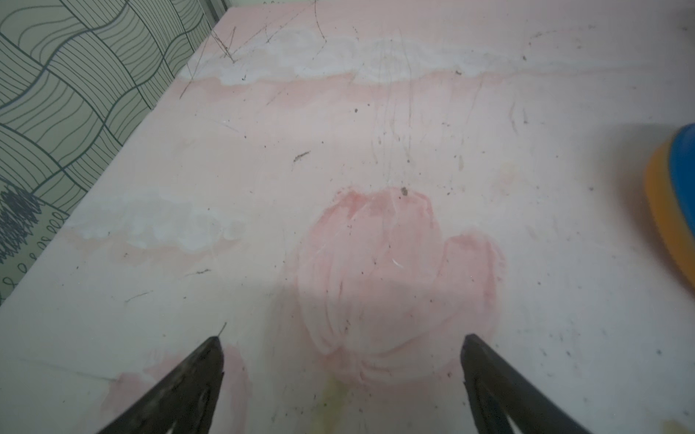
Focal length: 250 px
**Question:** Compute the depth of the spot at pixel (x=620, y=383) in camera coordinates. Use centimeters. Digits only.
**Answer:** 10.5

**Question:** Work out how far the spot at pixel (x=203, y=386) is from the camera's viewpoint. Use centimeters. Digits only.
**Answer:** 8.4

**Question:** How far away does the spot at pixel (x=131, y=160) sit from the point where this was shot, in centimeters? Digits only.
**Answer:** 21.7

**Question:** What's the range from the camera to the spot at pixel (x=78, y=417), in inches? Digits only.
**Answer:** 4.8

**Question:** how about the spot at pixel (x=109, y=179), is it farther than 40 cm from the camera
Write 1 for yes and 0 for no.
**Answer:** 0

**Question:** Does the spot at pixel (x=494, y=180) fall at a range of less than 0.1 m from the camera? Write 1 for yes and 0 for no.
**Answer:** 0

